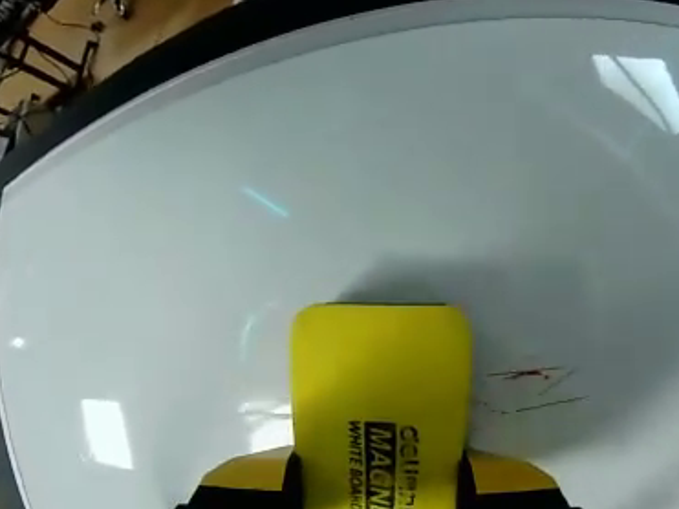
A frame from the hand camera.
**How far is the spot at [134, 143] from where the picture was taken? Give it in mm. Tell me briefly.**
The spot at [134, 143] sits about 180 mm away.

**which one is more distant the yellow eraser seen at [379, 445] or the spot at [103, 392]
Tell me briefly.**
The spot at [103, 392] sits farther back.

**Estimate the distance from the camera to the spot at [332, 444]. Give it in mm. Tell me briefly.**
88 mm from the camera.

**I'm wondering how far the spot at [302, 433] is from the yellow eraser seen at [379, 445]. Give it in mm. Tell me briefly.**
It comes to 20 mm.

